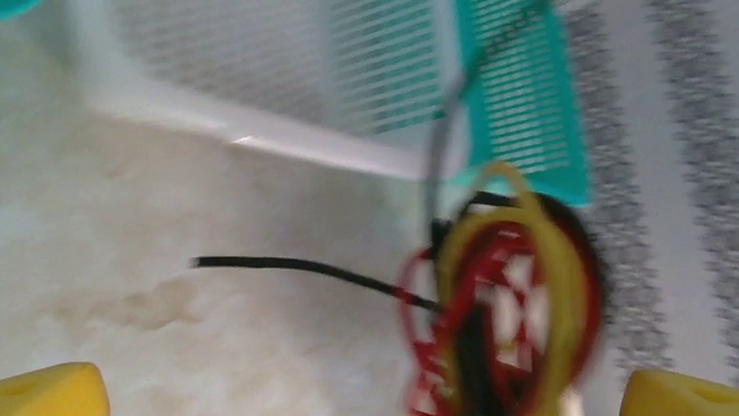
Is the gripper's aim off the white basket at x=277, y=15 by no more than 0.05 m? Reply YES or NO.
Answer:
NO.
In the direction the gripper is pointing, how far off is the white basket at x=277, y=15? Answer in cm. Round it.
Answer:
About 35 cm.
